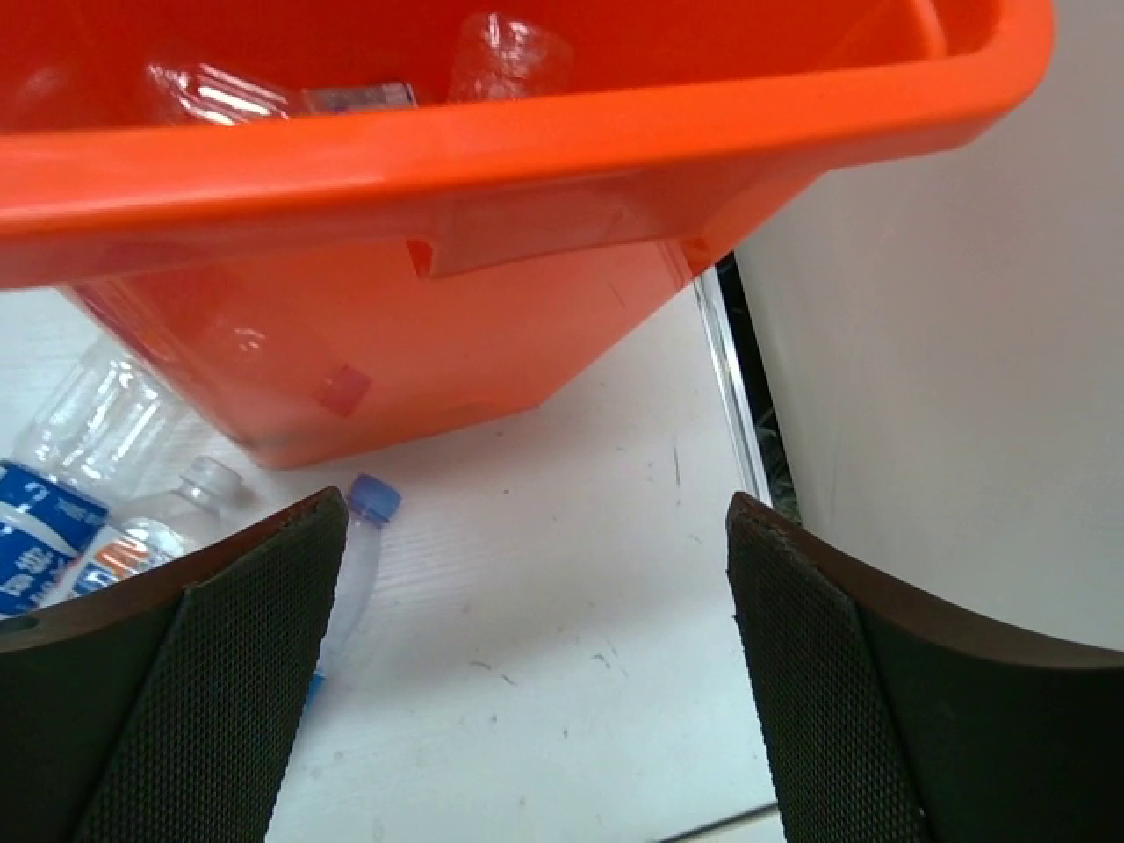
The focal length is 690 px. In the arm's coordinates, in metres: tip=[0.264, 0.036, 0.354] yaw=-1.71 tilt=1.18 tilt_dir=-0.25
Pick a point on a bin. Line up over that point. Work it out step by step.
Bin: pixel (353, 281)
Spot straight below the gripper: (422, 587)
Gap right in the image ≈ -0.045 m
Gap up in the image ≈ 0.067 m
Image right, in the arm's axes = (cos(yaw), sin(yaw)) = (cos(-1.71), sin(-1.71)) = (-0.139, -0.990)
Image up, in the arm's axes = (-sin(yaw), cos(yaw)) = (0.990, -0.139)
Move = gap right · image right + gap up · image up = -0.045 · (-0.139, -0.990) + 0.067 · (0.990, -0.139) = (0.073, 0.035) m
Target = tip + move = (0.264, 0.036) + (0.073, 0.035) = (0.337, 0.071) m
Length of the move = √(0.073² + 0.035²) = 0.081 m
Lined up before moving (within 0.02 m)? 0.081 ≥ 0.02, so no
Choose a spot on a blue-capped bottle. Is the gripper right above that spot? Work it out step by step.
Blue-capped bottle: pixel (373, 501)
Spot straight below the gripper: (422, 587)
Gap right in the image ≈ -0.037 m
Gap up in the image ≈ 0.050 m
Image right, in the arm's axes = (cos(yaw), sin(yaw)) = (cos(-1.71), sin(-1.71)) = (-0.139, -0.990)
Image up, in the arm's axes = (-sin(yaw), cos(yaw)) = (0.990, -0.139)
Move = gap right · image right + gap up · image up = -0.037 · (-0.139, -0.990) + 0.050 · (0.990, -0.139) = (0.055, 0.030) m
Target = tip + move = (0.264, 0.036) + (0.055, 0.030) = (0.319, 0.066) m
Length of the move = √(0.055² + 0.030²) = 0.063 m
Lined up (within 0.02 m)? 0.063 ≥ 0.02, so no
